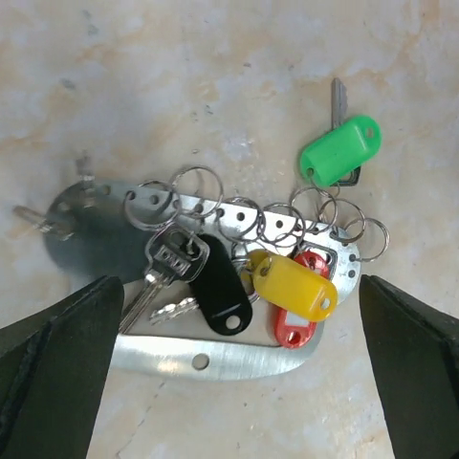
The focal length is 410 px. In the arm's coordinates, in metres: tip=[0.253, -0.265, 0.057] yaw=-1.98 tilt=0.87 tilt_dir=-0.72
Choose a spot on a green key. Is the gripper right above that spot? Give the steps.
Green key: at (347, 147)
Spot straight below the gripper: (211, 269)
Offset right in the image ≈ 0.068 m
Offset up in the image ≈ 0.057 m
Image right, in the arm's axes = (cos(yaw), sin(yaw)) = (cos(-1.98), sin(-1.98)) = (-0.398, -0.917)
Image up, in the arm's axes = (-sin(yaw), cos(yaw)) = (0.917, -0.398)
Move = offset right × image right + offset up × image up = 0.068 × (-0.398, -0.917) + 0.057 × (0.917, -0.398) = (0.025, -0.085) m
New position = tip + move = (0.253, -0.265) + (0.025, -0.085) = (0.278, -0.350) m
Length of the move = √(0.025² + (-0.085)²) = 0.089 m
Lined up (within 0.02 m)? 0.089 ≥ 0.02, so no
